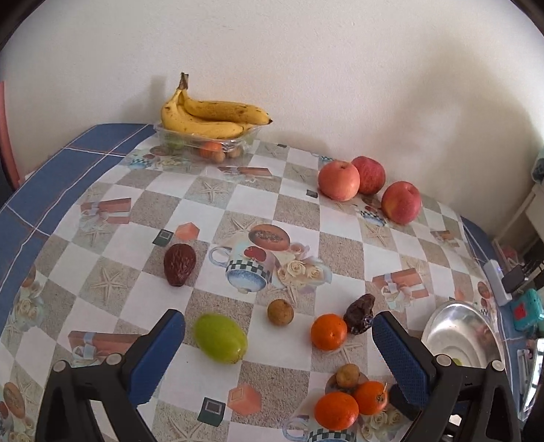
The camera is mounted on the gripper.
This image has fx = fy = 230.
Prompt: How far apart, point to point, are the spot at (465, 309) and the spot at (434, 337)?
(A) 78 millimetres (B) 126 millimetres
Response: A

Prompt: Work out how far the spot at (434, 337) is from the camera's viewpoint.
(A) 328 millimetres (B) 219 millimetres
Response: B

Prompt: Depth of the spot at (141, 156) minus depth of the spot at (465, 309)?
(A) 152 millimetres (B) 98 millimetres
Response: A

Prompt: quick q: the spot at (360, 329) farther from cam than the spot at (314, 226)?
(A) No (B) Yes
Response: A

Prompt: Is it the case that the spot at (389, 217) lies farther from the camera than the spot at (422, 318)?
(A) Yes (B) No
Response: A

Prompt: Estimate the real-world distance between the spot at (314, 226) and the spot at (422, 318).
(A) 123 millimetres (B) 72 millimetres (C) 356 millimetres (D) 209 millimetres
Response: D

